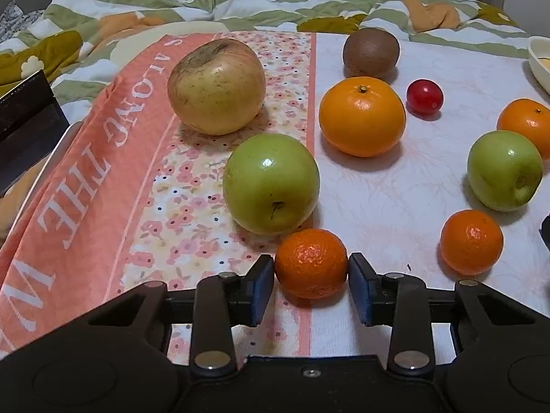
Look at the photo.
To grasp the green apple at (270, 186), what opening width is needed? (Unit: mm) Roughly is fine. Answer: Somewhere near 50 millimeters.
